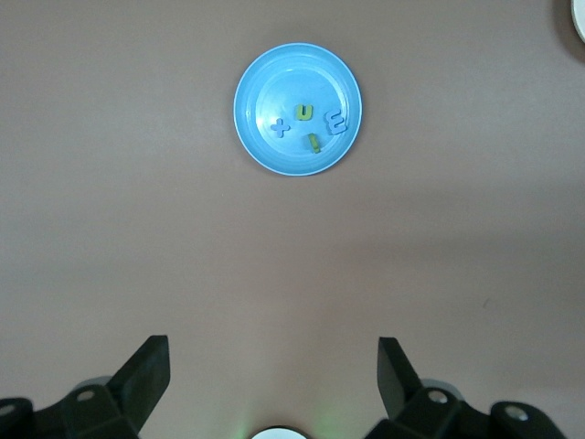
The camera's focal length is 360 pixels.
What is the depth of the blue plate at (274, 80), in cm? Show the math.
True size ~ 19.9 cm
Edge pixels: (297, 43), (297, 176)
Apparent size = 176 - 43 = 133 px
Distance from the camera = focal length * true size / apparent size = 360 * 19.9 / 133 = 53.9 cm
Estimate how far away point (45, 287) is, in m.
0.65
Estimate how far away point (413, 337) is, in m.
0.64
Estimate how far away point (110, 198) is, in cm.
61.4
